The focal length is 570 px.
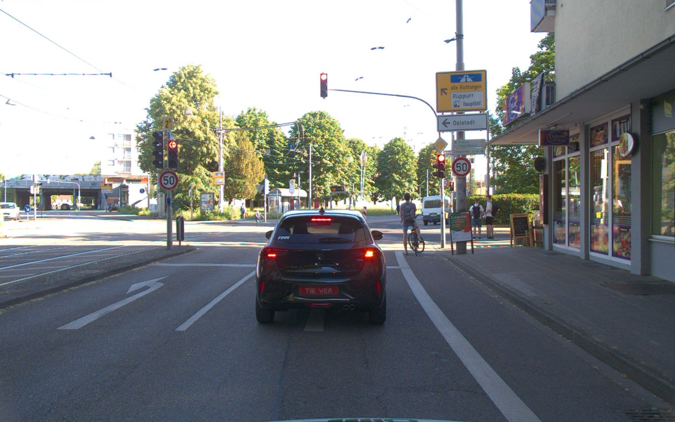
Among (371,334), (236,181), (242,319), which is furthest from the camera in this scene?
(236,181)

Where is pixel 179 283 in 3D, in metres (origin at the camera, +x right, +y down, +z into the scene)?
(-3.16, 1.39, 10.97)

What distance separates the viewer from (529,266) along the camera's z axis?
41.4ft

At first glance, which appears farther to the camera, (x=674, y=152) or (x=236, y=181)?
(x=236, y=181)

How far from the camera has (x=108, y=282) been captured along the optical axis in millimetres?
10970

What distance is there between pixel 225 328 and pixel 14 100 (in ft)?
109

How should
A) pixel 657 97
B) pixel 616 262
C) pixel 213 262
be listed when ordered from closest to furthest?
pixel 657 97
pixel 616 262
pixel 213 262

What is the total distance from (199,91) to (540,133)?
4958 cm

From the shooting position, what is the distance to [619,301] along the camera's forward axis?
8.01 metres

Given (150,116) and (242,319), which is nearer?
(242,319)

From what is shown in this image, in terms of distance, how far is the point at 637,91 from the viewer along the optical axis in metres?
9.96

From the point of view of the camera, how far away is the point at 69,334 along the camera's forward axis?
6.52 metres

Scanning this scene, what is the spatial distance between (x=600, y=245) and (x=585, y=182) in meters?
1.53

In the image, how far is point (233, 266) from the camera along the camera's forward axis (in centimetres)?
1395

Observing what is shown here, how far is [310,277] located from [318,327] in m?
0.60

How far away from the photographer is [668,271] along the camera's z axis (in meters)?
10.1

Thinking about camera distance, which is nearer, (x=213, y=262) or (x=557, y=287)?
(x=557, y=287)

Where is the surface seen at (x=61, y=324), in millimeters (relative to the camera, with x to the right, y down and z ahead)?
(-3575, 1409, 7206)

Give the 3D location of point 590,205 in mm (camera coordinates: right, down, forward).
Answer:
(5962, -43, 13688)

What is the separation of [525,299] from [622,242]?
451 centimetres

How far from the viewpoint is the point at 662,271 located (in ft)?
33.8

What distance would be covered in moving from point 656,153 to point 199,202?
177ft

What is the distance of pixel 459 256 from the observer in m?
16.7
